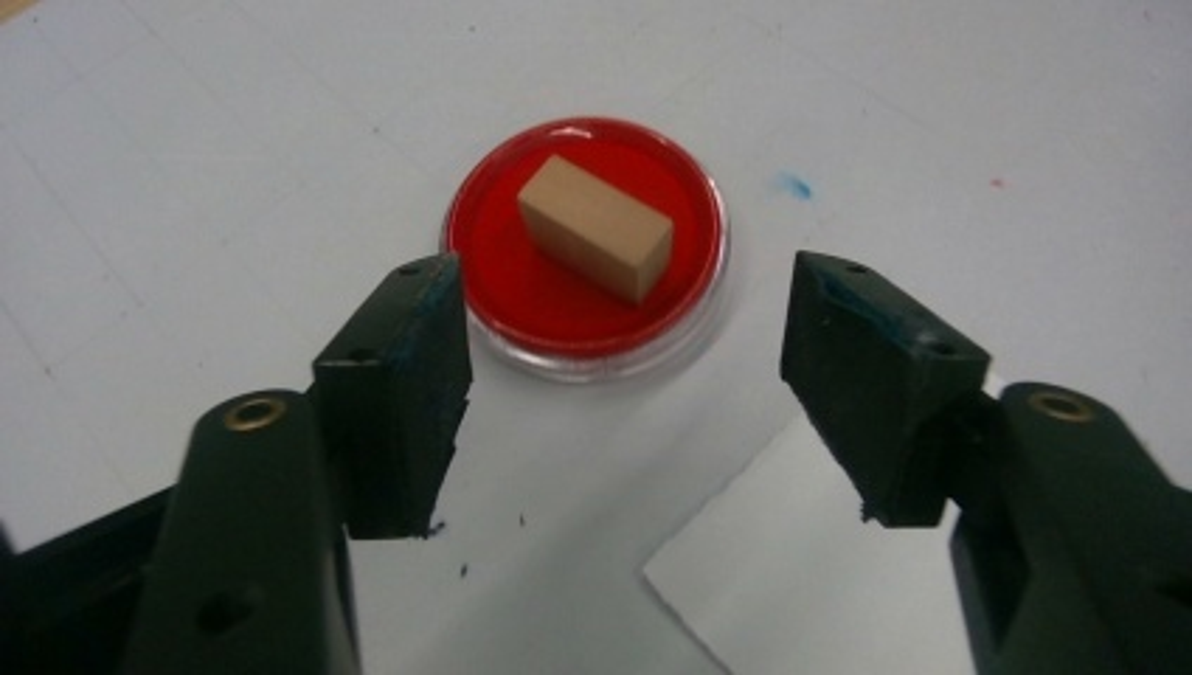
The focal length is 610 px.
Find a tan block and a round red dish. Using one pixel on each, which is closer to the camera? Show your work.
Tan block: pixel (597, 223), depth: about 14.2 cm
Round red dish: pixel (535, 288), depth: about 16.4 cm
Compare the depths: 14.2 < 16.4
Answer: tan block
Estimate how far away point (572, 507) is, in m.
0.154
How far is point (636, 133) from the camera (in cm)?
18.0
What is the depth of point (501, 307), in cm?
16.2
